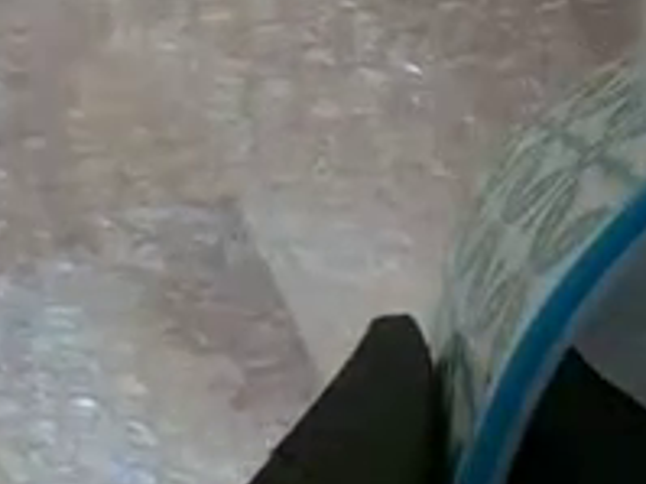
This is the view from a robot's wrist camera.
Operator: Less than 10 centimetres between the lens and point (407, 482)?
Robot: yes
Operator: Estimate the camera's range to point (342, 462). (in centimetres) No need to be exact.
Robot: 7
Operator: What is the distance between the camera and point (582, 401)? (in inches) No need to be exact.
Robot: 3
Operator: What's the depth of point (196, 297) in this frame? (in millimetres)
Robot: 206
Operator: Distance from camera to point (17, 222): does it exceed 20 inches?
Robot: no
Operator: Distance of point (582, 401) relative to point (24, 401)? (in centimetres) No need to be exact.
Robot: 15
